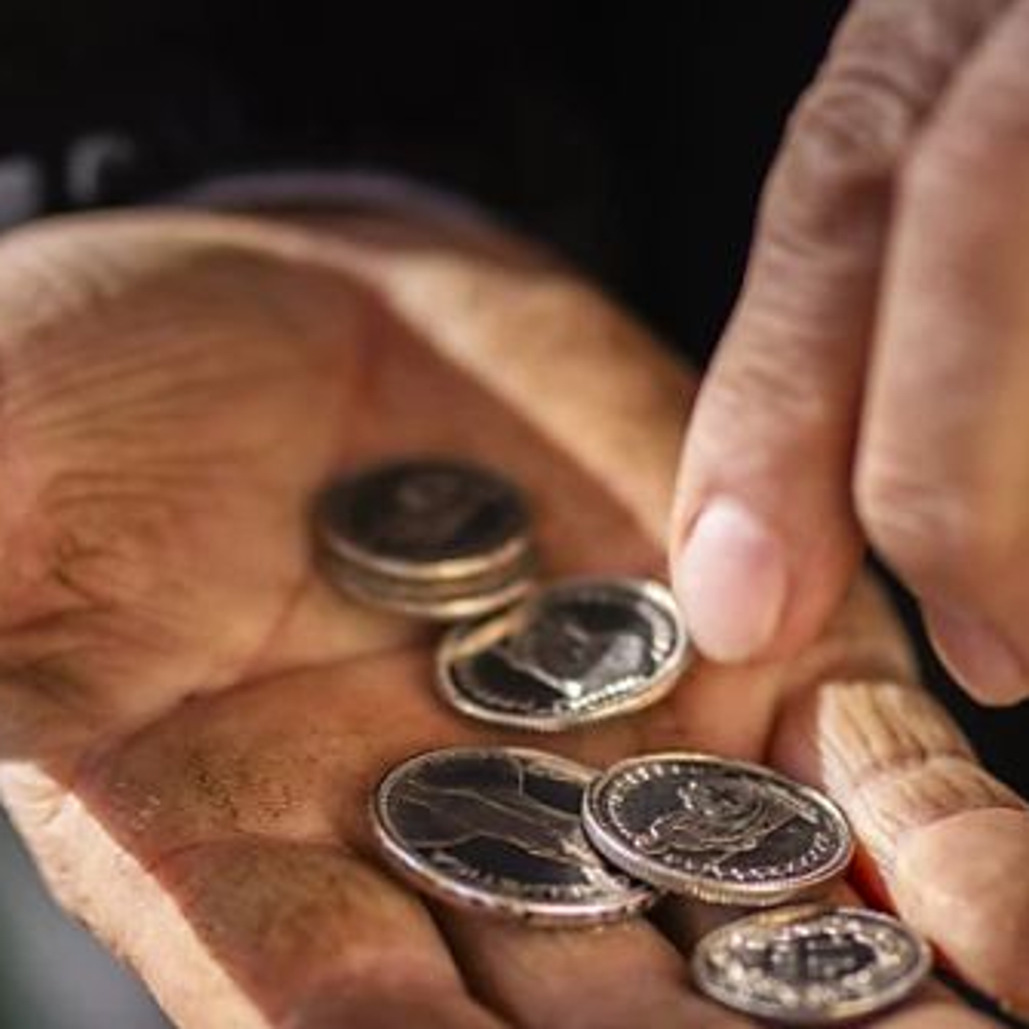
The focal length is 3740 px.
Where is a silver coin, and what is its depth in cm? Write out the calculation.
Pixel: (502, 837)
Edges: (379, 781), (655, 901)
Apparent size = √((655 - 379)² + (901 - 781)²) = 301 px
Real size ≈ 2.6 cm
Distance from the camera = focal length · real size / apparent size = 3740 · 2.6 / 301 = 32.3 cm
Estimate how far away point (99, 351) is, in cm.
35.4
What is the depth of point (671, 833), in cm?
32.4
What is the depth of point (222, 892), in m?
0.31
